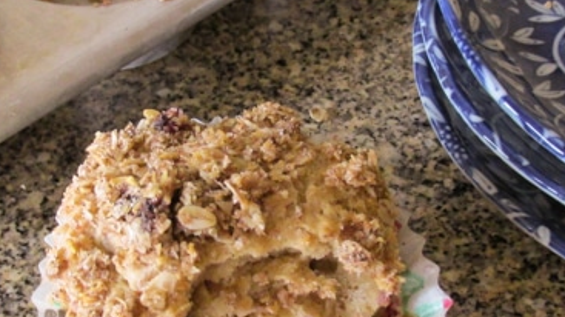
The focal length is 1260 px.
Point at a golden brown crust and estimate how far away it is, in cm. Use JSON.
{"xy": [225, 254], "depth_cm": 25.0}
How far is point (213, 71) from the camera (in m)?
0.35
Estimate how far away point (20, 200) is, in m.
0.32
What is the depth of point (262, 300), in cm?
25.6
